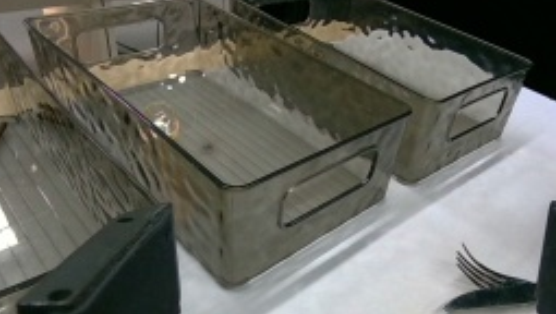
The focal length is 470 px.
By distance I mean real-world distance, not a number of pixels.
I want to know how far point (275,64) is from point (413,286).
219 mm
What's the camera's distance to point (275,64)?
408 mm
Looking at this photo, what's the depth of point (413,286)?
283 mm
From the camera, how far is point (234,293)?
271 mm
Estimate the distance between the camera and point (16,286).
173 mm
